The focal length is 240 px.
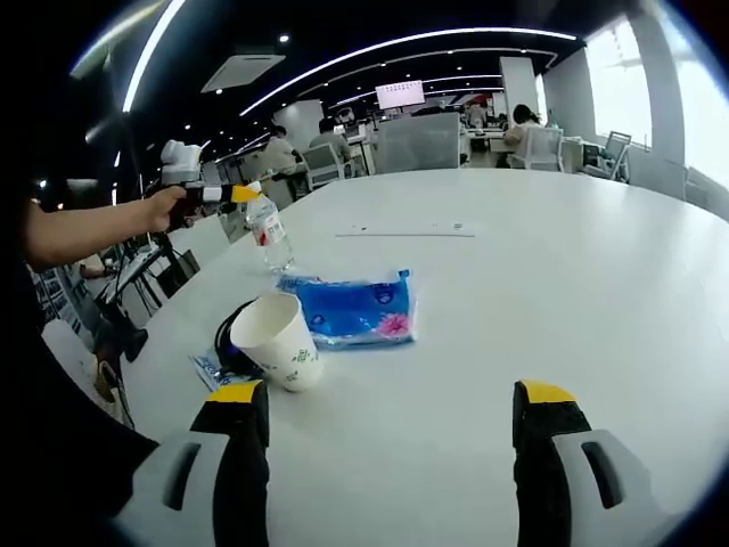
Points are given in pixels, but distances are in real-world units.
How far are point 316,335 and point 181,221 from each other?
0.307 meters

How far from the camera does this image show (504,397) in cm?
17.2

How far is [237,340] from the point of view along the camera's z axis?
19.3 centimetres

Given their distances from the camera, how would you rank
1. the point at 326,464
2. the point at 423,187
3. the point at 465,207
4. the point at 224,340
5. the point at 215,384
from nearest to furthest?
the point at 326,464
the point at 215,384
the point at 224,340
the point at 465,207
the point at 423,187

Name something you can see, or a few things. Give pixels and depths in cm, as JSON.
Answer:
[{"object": "small flat packet", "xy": [211, 367], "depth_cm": 25.4}, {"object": "blue tissue pack", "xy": [353, 310], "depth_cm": 27.5}, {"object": "white table", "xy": [547, 285], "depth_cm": 26.3}, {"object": "bottle", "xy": [270, 231], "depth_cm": 39.9}, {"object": "white power strip", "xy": [404, 230], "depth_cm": 45.7}, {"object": "tilted paper cup", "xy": [277, 340], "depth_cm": 18.0}]

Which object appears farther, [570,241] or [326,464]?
[570,241]

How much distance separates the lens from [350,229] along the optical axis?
0.515m

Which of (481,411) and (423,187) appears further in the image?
(423,187)

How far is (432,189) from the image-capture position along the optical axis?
0.649 meters

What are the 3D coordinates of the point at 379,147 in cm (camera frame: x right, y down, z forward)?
(-0.9, -65.2, 107.4)

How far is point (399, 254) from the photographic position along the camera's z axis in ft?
1.279

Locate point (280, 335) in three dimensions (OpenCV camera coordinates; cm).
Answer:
(-8.3, 4.7, 18.1)

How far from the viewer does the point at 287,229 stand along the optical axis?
0.626 meters

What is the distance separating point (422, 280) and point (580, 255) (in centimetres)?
27.3

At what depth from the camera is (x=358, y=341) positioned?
0.844 ft

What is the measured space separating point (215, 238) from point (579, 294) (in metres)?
2.395

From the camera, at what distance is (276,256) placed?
0.424 m

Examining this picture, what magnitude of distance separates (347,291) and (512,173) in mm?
759
